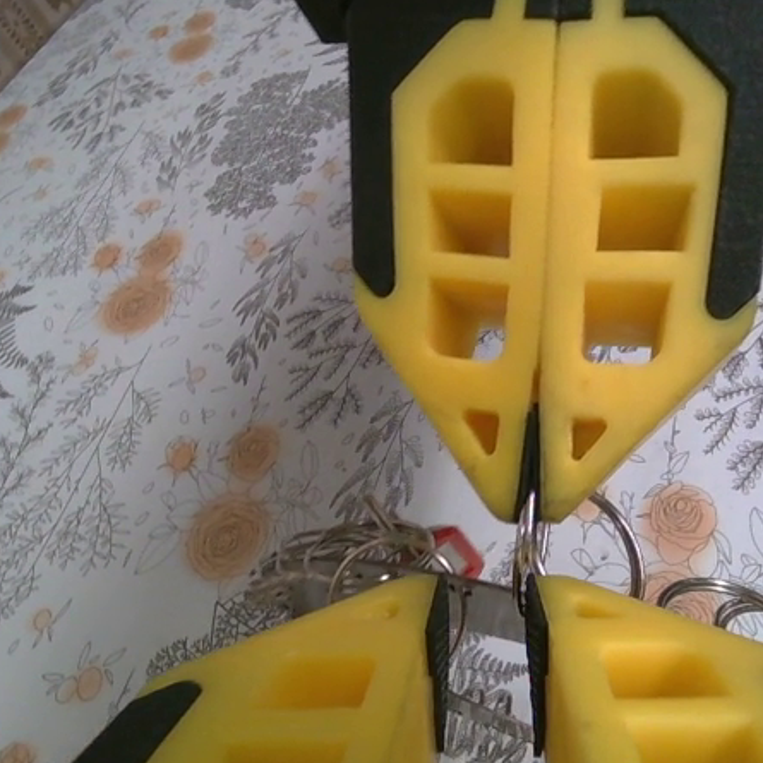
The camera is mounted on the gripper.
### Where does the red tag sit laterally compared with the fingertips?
left: 1.2 centimeters

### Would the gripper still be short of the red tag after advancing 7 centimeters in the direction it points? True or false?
true

